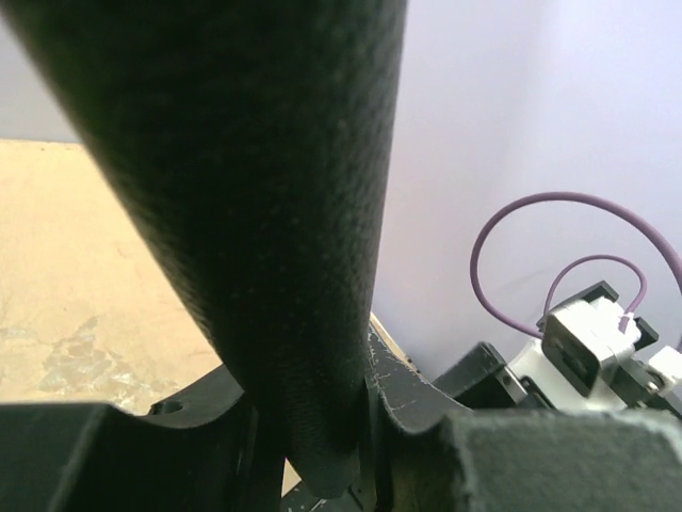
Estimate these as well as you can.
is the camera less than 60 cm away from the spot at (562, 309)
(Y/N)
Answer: Y
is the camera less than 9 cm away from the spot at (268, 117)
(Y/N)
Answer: Y
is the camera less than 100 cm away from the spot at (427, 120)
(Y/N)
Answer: Y
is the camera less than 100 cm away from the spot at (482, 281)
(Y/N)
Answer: Y
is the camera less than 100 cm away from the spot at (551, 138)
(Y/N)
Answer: Y
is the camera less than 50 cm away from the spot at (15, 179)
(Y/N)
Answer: N
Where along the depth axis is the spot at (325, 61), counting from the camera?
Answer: It's roughly 4.1 cm from the lens.
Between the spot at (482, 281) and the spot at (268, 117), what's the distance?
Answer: The distance is about 85.1 cm.
